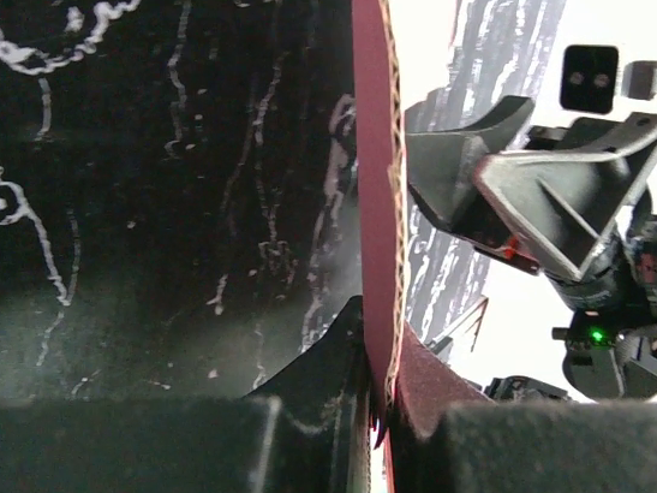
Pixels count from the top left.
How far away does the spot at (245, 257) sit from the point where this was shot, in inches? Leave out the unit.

8.1

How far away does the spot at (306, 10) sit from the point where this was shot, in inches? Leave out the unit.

7.5

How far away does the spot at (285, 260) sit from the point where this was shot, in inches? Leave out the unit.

9.1

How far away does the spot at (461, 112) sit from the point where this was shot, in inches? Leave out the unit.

15.3

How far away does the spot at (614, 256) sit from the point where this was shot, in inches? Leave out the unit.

12.5

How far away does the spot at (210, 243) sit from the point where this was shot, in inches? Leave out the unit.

7.3

